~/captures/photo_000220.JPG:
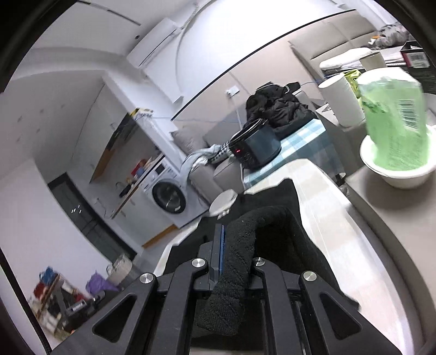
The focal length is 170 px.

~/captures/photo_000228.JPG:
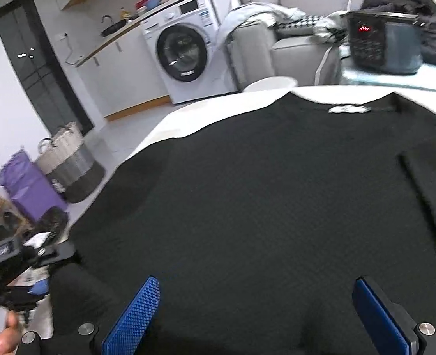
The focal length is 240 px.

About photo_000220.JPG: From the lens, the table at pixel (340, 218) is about 0.26 meters away.
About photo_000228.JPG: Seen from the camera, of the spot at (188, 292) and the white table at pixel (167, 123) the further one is the white table at pixel (167, 123).
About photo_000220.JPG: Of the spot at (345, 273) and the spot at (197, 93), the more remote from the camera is the spot at (197, 93).
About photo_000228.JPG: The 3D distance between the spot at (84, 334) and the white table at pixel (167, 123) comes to 0.51 meters.
